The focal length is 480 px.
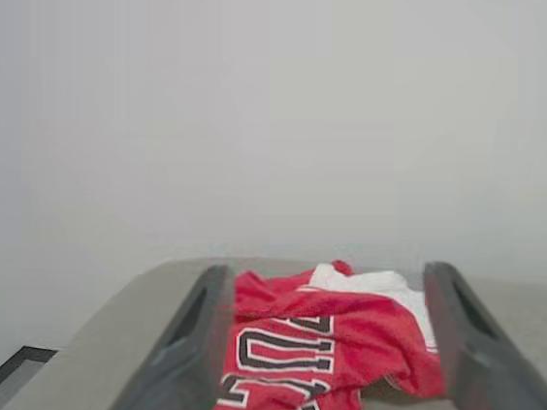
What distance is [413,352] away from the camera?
29.4 centimetres

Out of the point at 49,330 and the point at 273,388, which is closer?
the point at 273,388

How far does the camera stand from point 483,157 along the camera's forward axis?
0.591 metres

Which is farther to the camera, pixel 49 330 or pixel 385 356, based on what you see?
pixel 49 330

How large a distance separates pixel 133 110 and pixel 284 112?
21.4cm

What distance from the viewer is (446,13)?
542 millimetres

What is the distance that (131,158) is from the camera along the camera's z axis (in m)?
0.714

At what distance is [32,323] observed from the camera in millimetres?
913

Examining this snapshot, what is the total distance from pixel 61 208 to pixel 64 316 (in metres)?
0.215

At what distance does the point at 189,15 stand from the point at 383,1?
24.3 centimetres

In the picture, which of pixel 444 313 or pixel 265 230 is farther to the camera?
pixel 265 230

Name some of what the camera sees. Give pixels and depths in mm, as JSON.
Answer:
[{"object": "garment", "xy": [294, 395], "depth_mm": 264}]

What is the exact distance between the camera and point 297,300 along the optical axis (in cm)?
33.0

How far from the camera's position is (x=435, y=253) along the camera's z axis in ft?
2.135

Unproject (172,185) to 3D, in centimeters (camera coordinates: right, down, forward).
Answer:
(-14.7, -2.9, 71.6)

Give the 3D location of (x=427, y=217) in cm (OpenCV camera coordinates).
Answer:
(21.1, 1.7, 63.9)

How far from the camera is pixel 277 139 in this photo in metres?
0.650

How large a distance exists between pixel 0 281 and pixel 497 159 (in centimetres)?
85.0
